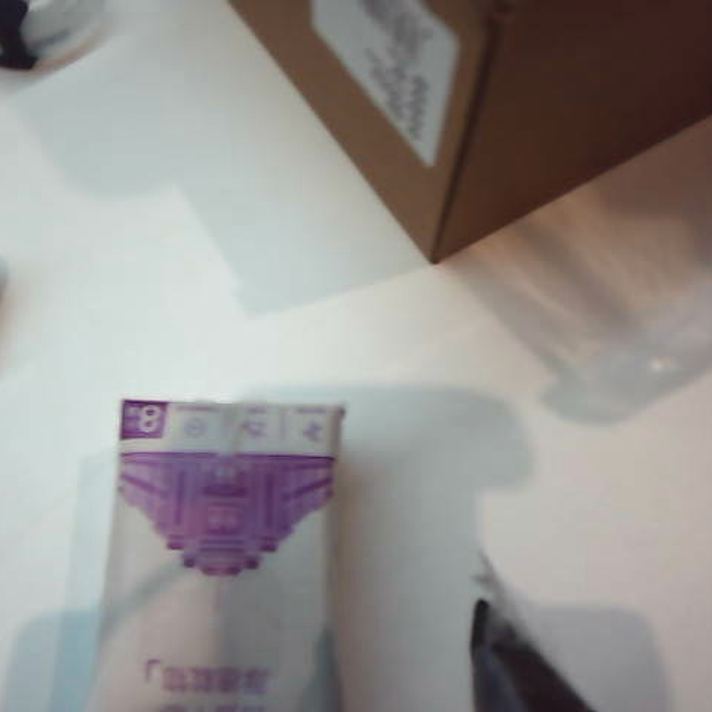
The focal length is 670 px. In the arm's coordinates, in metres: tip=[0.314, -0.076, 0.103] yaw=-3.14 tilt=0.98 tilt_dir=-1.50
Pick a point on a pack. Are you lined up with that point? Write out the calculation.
Pack: at (227, 551)
Going straight down, the gripper lands at: (262, 648)
Offset right in the image: about -0.008 m
Offset up in the image: about 0.018 m
Image right, in the arm's axes = (cos(yaw), sin(yaw)) = (cos(-3.14), sin(-3.14)) = (-1.000, -0.002)
Image up, in the arm's axes = (-sin(yaw), cos(yaw)) = (0.002, -1.000)
Move = offset right * image right + offset up * image up = -0.008 * (-1.000, -0.002) + 0.018 * (0.002, -1.000) = (0.008, -0.018) m
New position = tip + move = (0.314, -0.076) + (0.008, -0.018) = (0.322, -0.094) m
Distance to move = sqrt(0.008^2 + (-0.018)^2) = 0.01970 m
Lined up (within 0.02 m)? 0.01970 < 0.02, so yes
